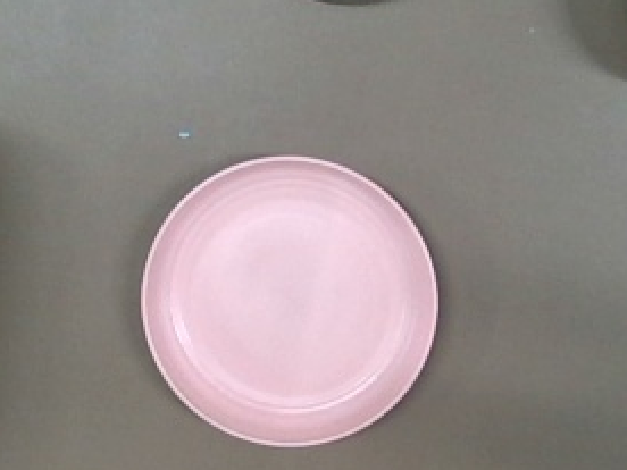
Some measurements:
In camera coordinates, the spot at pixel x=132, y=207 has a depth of 609 mm.
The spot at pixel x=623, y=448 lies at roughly 623 mm from the camera.
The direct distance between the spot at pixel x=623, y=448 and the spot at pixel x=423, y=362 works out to 155 mm.
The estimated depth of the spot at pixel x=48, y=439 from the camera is 630 mm.
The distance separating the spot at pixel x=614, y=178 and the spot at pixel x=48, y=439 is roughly 438 mm.
